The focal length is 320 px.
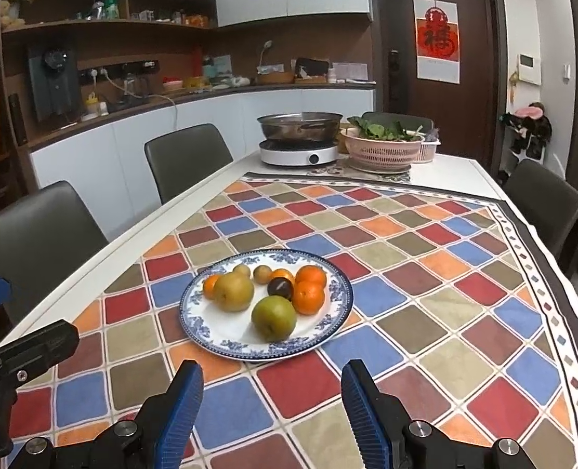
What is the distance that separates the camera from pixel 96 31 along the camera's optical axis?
4.041 feet

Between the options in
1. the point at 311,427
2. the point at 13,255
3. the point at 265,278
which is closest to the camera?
the point at 311,427

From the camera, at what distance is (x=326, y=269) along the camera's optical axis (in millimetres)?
445

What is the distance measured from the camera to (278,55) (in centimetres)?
213.6

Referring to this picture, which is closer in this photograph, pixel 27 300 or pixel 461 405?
pixel 461 405

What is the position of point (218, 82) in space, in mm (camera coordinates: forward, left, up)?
(2211, 515, 1172)

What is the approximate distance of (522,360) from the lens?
0.282 meters

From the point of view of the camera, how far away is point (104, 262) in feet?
1.731

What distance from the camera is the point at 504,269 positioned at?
448mm

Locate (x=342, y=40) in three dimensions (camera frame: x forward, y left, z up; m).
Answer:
(1.969, -0.389, 1.396)

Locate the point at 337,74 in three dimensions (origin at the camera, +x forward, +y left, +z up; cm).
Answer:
(206.1, -34.6, 114.4)

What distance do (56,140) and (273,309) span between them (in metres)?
1.035

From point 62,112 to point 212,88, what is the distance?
1.099 meters

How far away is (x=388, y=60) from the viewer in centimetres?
209.2

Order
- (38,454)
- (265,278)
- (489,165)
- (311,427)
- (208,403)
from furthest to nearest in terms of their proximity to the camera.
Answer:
(489,165)
(265,278)
(208,403)
(311,427)
(38,454)

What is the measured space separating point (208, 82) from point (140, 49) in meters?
0.625

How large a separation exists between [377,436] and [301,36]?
247.5 cm

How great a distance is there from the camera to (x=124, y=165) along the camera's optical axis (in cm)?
119.6

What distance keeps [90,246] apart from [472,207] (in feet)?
3.502

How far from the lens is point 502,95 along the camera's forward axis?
69.66 inches

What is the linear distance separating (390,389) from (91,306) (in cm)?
42.3

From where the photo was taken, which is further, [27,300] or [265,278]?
[27,300]

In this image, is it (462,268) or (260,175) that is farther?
(260,175)
